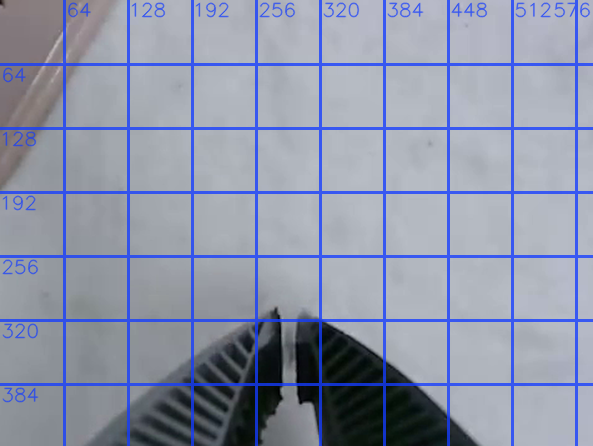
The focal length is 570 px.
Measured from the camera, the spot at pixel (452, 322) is 0.165 m away.
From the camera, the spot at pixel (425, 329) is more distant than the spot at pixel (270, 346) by 0.047 m.
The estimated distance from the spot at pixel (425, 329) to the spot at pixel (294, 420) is 0.046 m.
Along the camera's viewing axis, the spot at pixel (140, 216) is 0.188 m out.
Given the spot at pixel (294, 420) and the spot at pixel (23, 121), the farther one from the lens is the spot at pixel (23, 121).
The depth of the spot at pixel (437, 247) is 0.169 m.
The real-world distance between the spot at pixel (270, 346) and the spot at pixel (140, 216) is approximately 0.087 m.
